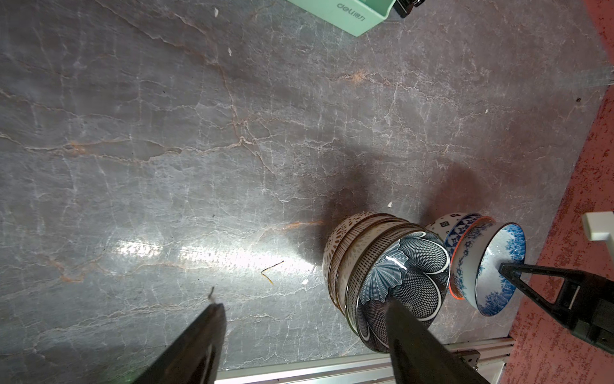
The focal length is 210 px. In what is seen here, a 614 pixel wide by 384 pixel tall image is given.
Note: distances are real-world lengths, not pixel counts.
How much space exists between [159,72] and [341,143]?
186mm

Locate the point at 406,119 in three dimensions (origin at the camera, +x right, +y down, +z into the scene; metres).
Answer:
(0.139, -0.091, 0.295)

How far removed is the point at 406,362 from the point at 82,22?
0.887ft

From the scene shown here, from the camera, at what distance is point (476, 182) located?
0.395 metres

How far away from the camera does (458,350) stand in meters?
0.493

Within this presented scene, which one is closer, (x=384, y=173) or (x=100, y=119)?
(x=100, y=119)

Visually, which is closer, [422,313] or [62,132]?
[62,132]

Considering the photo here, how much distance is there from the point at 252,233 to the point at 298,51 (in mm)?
183

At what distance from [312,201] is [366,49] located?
176 millimetres

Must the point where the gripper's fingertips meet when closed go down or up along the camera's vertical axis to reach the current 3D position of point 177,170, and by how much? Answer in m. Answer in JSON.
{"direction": "up", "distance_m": 0.068}

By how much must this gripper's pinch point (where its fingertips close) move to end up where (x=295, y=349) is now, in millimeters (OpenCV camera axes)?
(-13, 152, 197)

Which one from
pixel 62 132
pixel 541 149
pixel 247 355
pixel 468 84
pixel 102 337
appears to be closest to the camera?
pixel 62 132

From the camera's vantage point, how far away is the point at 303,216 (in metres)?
0.258

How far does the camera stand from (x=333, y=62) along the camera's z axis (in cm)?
23.6

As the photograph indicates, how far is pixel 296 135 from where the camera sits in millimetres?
235

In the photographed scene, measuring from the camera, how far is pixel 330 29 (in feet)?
0.747

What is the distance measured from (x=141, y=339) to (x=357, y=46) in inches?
14.30

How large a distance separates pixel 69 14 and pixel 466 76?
452 millimetres

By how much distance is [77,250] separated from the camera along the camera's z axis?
0.177 meters

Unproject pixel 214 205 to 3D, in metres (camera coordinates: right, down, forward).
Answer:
(-0.089, 0.014, 0.214)

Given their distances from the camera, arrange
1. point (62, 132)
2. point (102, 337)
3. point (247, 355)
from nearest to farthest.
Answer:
point (62, 132) < point (102, 337) < point (247, 355)

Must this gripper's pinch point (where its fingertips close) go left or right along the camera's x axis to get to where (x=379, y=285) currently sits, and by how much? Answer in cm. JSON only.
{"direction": "right", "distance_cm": 8.4}

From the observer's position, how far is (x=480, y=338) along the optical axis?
1.757 feet

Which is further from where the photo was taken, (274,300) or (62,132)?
(274,300)

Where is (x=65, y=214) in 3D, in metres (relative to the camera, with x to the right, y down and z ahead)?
(-0.188, 0.018, 0.169)

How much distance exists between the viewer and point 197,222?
0.210 meters

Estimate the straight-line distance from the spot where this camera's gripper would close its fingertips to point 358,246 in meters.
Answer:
0.111
